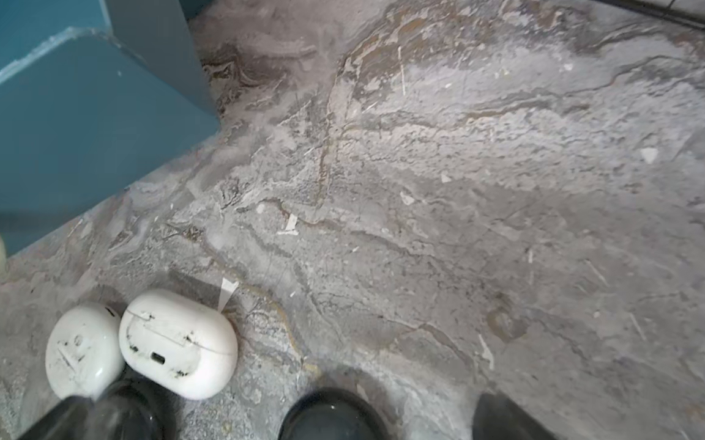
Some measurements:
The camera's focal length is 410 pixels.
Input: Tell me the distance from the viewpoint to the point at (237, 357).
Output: ~201 millimeters
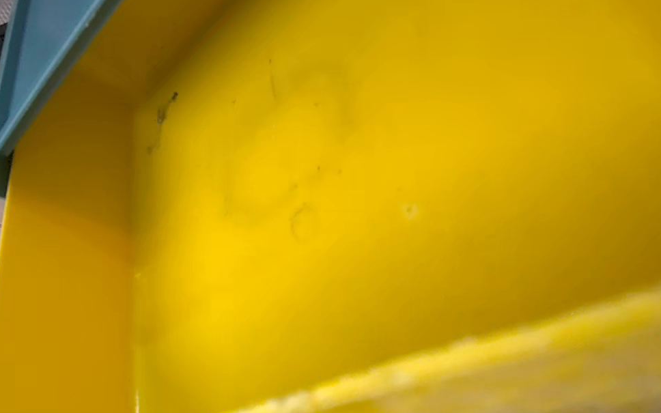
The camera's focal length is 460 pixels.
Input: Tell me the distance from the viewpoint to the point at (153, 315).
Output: ~163 millimeters
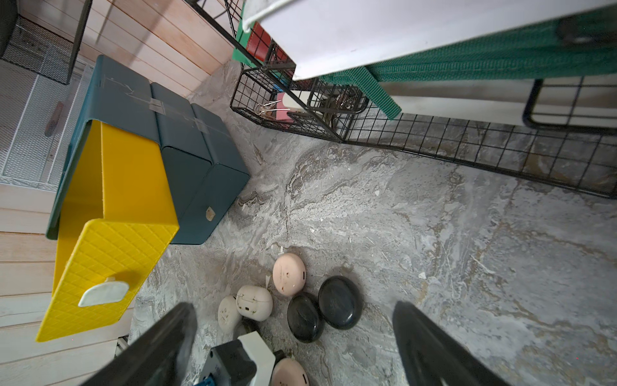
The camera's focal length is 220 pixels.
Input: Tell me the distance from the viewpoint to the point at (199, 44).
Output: ~588 millimeters
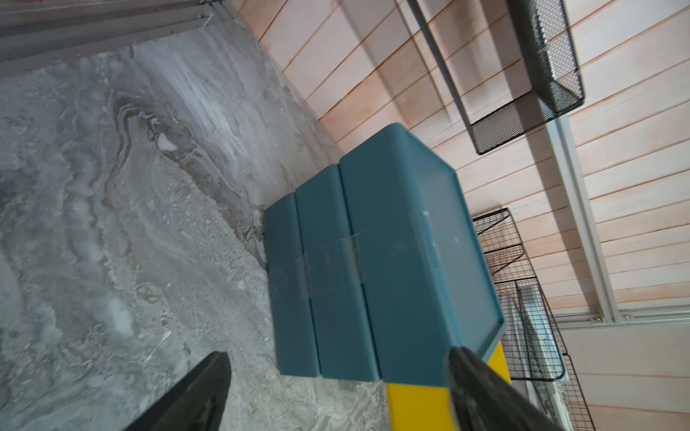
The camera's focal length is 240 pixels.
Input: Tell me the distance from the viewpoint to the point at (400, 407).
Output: ~188 millimeters
